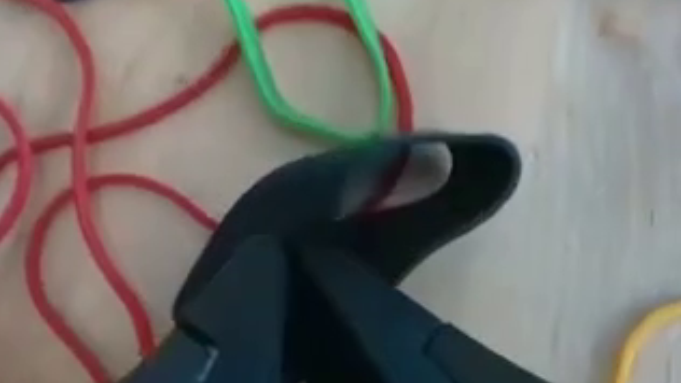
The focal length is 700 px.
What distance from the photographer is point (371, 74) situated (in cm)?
13.0

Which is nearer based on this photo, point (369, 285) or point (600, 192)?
point (369, 285)

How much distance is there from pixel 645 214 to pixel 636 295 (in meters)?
0.01

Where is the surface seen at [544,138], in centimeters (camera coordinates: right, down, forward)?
(3.6, -1.0, 13.3)

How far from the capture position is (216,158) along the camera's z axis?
124 millimetres

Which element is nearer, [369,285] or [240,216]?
[369,285]

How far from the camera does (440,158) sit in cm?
12.5

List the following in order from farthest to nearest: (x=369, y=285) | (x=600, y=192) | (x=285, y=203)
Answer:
(x=600, y=192)
(x=285, y=203)
(x=369, y=285)

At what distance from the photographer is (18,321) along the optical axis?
0.376 feet

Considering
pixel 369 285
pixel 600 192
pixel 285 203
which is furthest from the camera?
pixel 600 192

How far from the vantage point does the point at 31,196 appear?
118mm

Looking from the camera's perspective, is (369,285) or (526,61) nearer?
(369,285)

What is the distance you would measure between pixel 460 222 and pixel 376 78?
0.101 feet

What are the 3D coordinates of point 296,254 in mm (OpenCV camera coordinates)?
(-7, 9, 102)

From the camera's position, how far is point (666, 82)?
0.14 metres

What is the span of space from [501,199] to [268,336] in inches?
2.44

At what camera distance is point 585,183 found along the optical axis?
0.13 meters

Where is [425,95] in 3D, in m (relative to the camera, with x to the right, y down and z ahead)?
(0.015, -0.018, 0.131)

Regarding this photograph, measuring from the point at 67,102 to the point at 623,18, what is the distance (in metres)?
0.10

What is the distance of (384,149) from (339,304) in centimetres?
4.1

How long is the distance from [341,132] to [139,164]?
0.04 m

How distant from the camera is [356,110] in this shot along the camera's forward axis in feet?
0.42

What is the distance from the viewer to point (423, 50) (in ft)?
0.43
